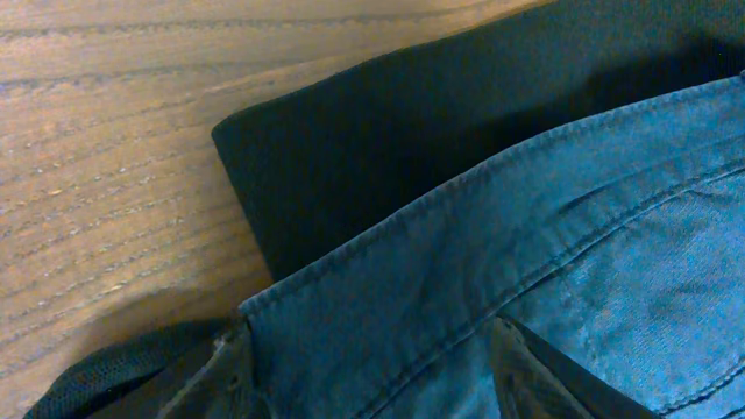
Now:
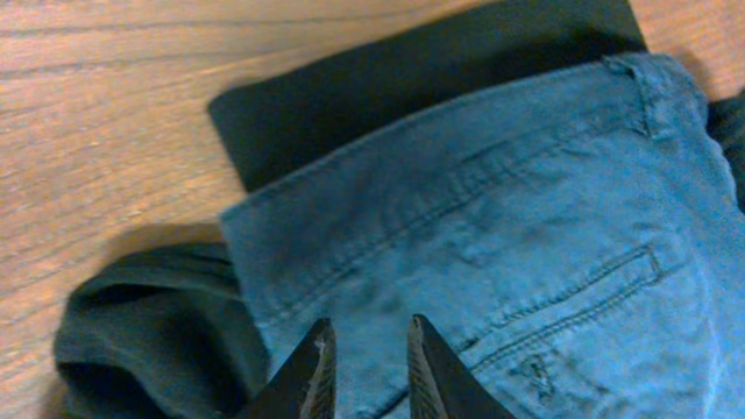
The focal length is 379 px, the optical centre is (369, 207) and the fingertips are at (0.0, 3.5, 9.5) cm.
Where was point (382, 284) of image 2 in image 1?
[465, 387]
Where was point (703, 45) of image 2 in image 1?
out of view
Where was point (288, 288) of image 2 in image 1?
[342, 404]
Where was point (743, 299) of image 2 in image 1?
out of view
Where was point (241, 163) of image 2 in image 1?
[260, 216]
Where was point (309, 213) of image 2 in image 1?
[366, 297]
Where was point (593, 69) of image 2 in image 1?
[726, 85]
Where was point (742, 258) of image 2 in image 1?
out of view
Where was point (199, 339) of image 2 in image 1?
out of view
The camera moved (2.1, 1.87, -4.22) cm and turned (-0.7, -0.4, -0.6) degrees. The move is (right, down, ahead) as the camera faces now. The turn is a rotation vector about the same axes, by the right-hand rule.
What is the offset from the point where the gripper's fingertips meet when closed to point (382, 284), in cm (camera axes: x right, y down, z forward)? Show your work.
Match in image 1: (465, 387)
Lens distortion: small
Without the rotation = (465, 387) rotated by (0.7, 0.4, 0.6) degrees = (465, 383)
Disparity in y = 383 - 284 = 99 px
Pixels from centre = 383 - 207 = 176 px
Depth = (focal length * move down - pixels from centre * move ahead) / disparity = (379 * 1.87 - 176 * (-4.22)) / 99 = (708.73 - (-742.72)) / 99 = 1451.45 / 99 = 14.7 cm
Right of the camera = (x - centre x) * depth / focal length = (382 - 369) * 14.7 / 379 = 0.5 cm
Down from the camera = (y - centre y) * depth / focal length = (284 - 207) * 14.7 / 379 = 3.0 cm
Offset = (right, down, depth) - fingertips = (0.5, 3.0, 14.7) - (0.0, 3.5, 9.5) = (0.5, -0.5, 5.2) cm
Is that point where the fingertips would close? no
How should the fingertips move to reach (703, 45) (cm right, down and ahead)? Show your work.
Match in image 1: out of view, so can't triangulate
Depth ≈ 20.4 cm
Right of the camera ≈ 18.2 cm
Down from the camera ≈ -8.8 cm
Offset = (right, down, depth) - fingertips = (18.2, -8.8, 20.4) - (0.0, 3.5, 9.5) = (18.2, -12.3, 10.9) cm
Is that point where the fingertips would close? no
